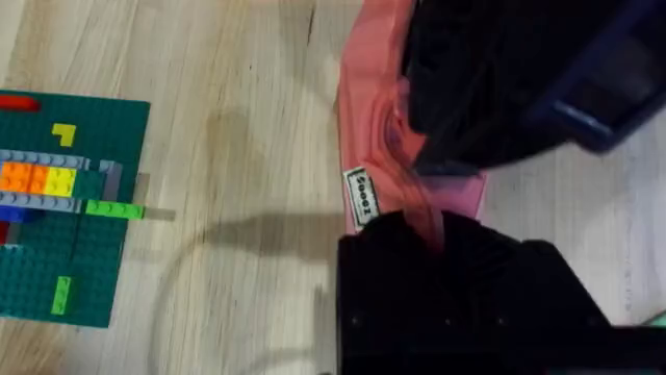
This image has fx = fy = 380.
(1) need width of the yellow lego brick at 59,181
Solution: 1.6 cm
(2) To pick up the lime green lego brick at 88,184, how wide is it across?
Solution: 1.6 cm
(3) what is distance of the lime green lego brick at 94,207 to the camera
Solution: 21.2 cm
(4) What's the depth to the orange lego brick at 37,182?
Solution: 21.3 cm
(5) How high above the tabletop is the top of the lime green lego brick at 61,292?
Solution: 1.5 cm
